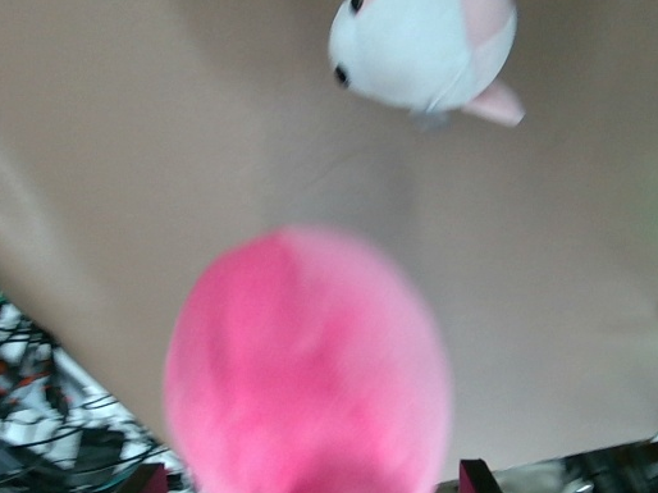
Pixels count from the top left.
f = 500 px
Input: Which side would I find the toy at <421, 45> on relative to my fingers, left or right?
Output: Right.
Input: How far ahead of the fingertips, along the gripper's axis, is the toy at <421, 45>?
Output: Around 13.7cm.
